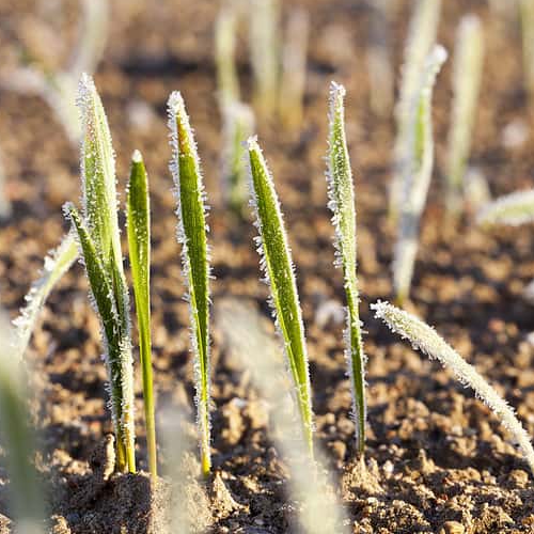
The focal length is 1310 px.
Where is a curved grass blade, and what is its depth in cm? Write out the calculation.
Pixel: (193, 255)
Endpoints: (177, 92), (209, 470)
Apparent span = √((209 − 177)² + (470 − 92)²) = 379 px
Actual span ≈ 7.8 cm
Depth = focal length × actual span / apparent span = 1310 × 7.8 / 379 = 27.0 cm
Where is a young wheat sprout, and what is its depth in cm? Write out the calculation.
Pixel: (107, 264)
Endpoints: (84, 75), (132, 472)
Apparent span = √((132 − 84)² + (472 − 75)²) = 400 px
Actual span ≈ 8.3 cm
Depth = focal length × actual span / apparent span = 1310 × 8.3 / 400 = 27.2 cm
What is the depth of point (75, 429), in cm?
32.0
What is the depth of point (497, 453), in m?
0.31
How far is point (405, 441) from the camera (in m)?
0.31
